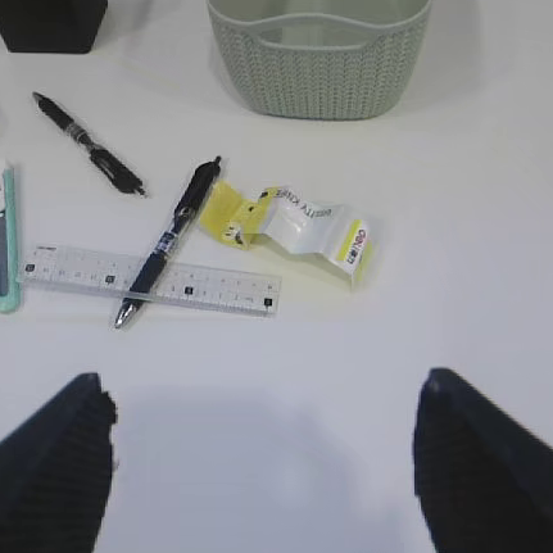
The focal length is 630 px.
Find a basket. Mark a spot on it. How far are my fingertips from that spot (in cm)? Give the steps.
Where the fingertips would meet: at (258, 389), depth ≈ 12.1 cm
Basket: at (314, 44), depth ≈ 41.4 cm
Forward = object depth - fingertip depth = 41.4 - 12.1 = 29.3 cm
Right of the fingertips ≈ 3.4 cm
Down from the fingertips ≈ -16.5 cm
Distance = √(forward² + right² + down²) = √(29.3² + 3.4² + (-16.5)²) = 33.8 cm
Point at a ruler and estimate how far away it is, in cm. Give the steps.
Location: (63, 268)
Edge pixels: (21, 263), (279, 297)
Size in the image = √((279 - 21)² + (297 - 263)²) = 260 px
Real size ≈ 16.3 cm
Depth = focal length · real size / size in the image = 630 · 16.3 / 260 = 39.5 cm
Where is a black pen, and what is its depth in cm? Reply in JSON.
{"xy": [123, 178], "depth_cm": 44.7}
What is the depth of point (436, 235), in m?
0.41
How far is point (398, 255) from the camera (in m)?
0.41
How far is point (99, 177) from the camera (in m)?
0.46
